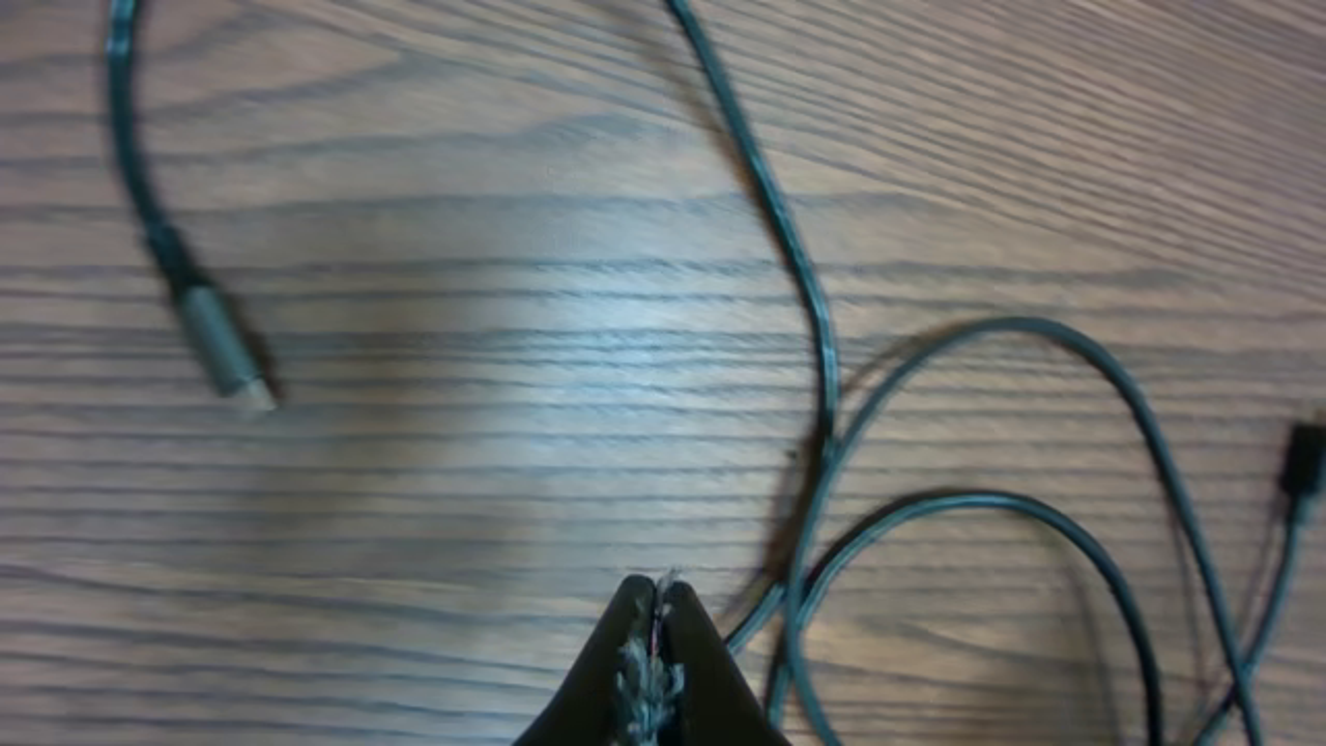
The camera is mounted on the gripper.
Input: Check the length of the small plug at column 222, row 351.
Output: 2.9cm
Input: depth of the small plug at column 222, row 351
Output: 13.5cm
